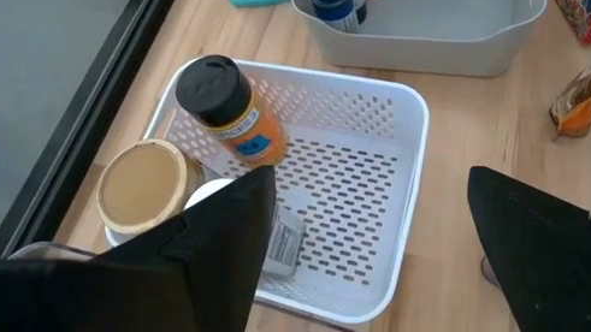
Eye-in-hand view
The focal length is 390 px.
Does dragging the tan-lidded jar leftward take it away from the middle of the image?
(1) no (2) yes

(2) yes

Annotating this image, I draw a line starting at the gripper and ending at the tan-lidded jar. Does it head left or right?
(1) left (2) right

(1) left

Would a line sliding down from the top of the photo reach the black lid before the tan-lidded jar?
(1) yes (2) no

(1) yes

